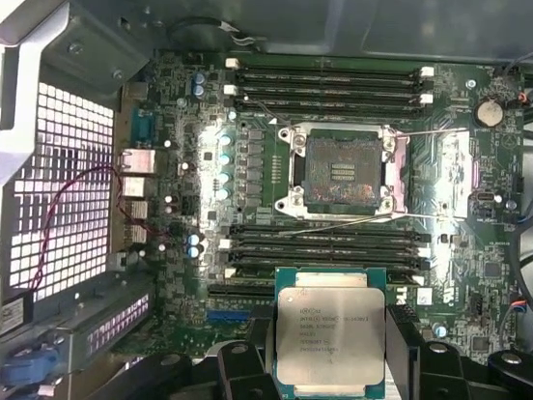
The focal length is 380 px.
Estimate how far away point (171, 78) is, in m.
0.303
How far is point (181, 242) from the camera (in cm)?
29.8
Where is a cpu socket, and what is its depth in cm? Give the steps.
Pixel: (346, 167)
Endpoints: (289, 170), (401, 173)
Size in the image = sqrt((401 - 289)**2 + (173 - 170)**2) = 112 px
Actual size ~ 8.6 cm
Distance from the camera = focal length * actual size / size in the image = 380 * 8.6 / 112 = 29.2 cm
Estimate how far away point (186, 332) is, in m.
0.263
